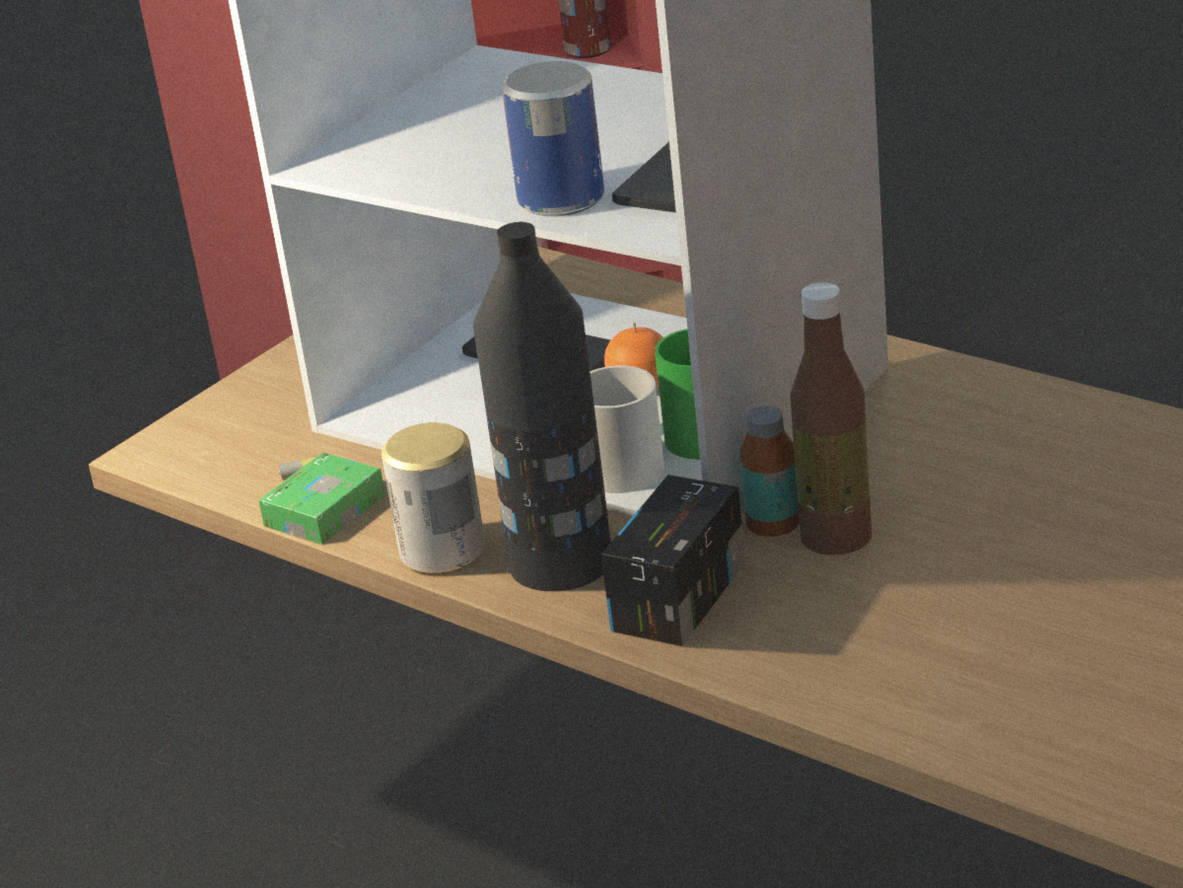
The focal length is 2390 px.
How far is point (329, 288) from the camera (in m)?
2.218
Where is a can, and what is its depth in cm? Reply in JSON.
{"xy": [434, 497], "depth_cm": 197.9}
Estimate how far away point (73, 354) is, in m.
3.776
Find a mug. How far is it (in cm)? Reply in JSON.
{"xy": [627, 427], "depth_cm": 205.5}
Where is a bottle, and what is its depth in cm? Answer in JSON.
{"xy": [829, 433], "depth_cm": 192.4}
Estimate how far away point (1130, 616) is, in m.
1.869
